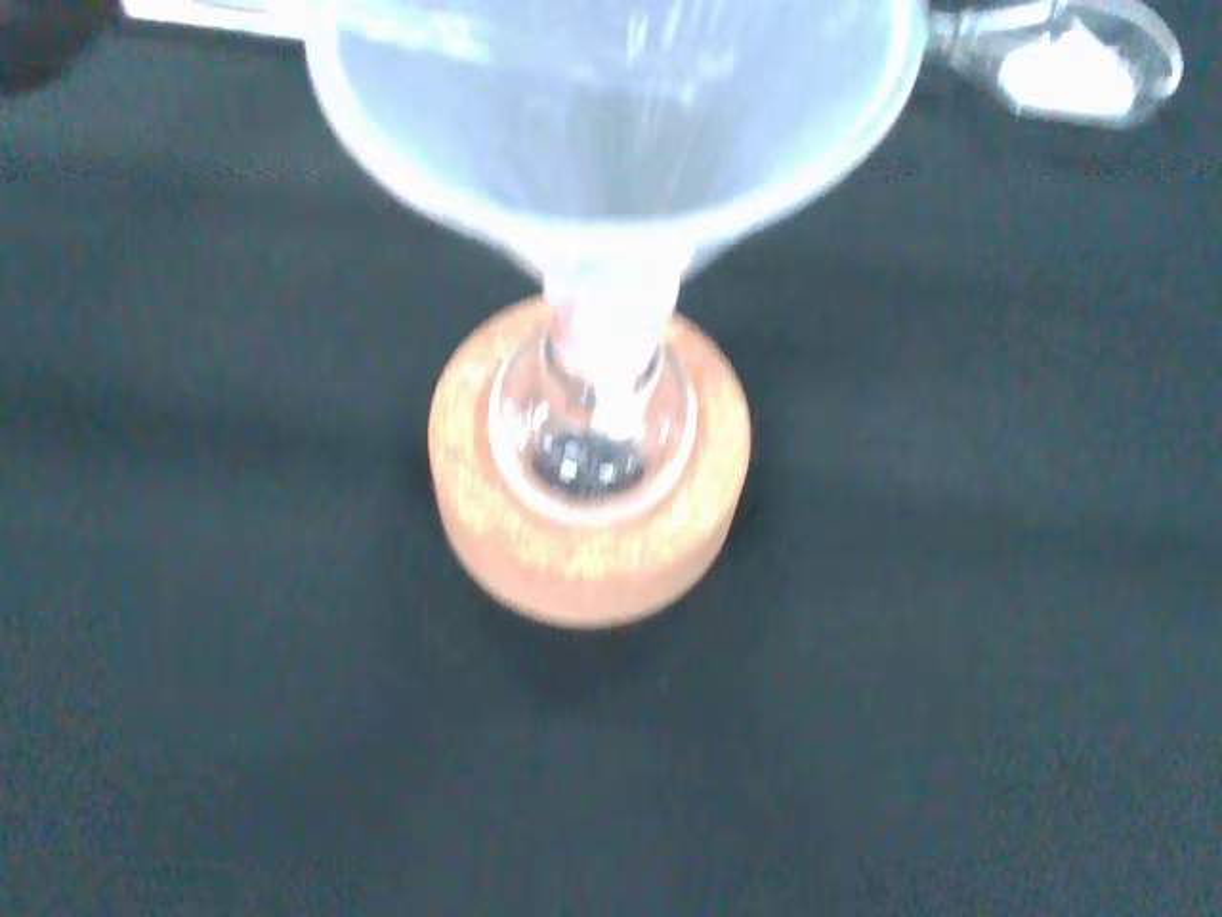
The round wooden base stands 3 cm high.
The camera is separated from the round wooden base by 27 cm.
